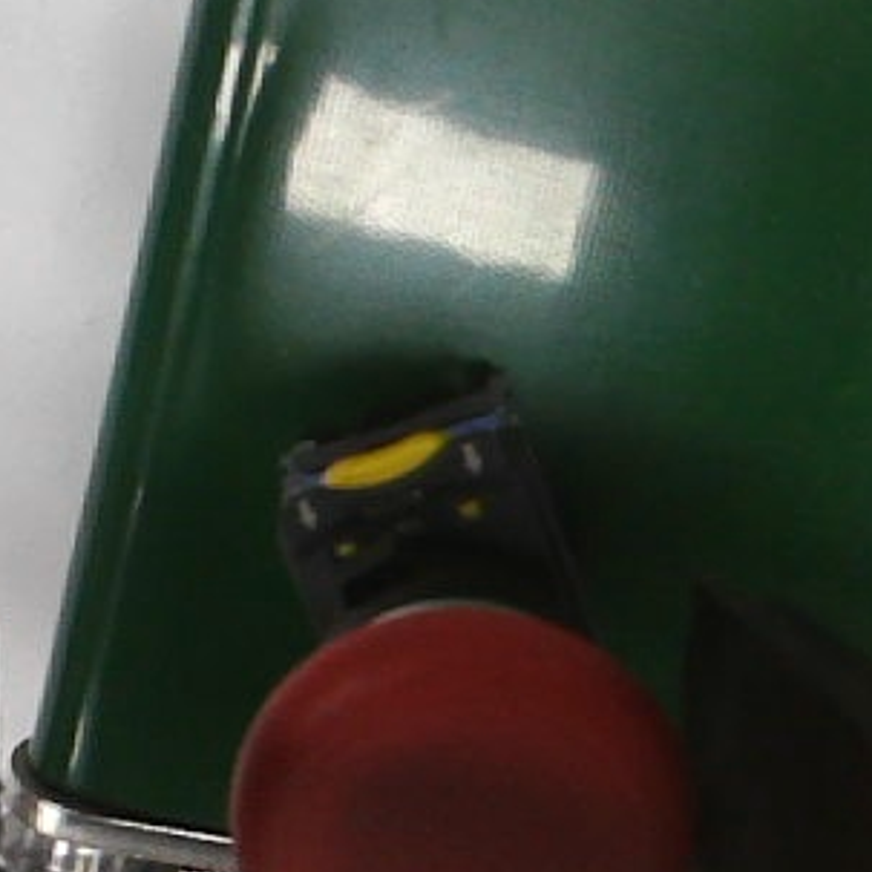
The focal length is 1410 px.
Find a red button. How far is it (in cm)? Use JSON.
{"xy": [464, 798], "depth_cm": 12.1}
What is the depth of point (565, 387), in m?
0.189
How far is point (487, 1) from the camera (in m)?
0.178
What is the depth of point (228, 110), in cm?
17.9
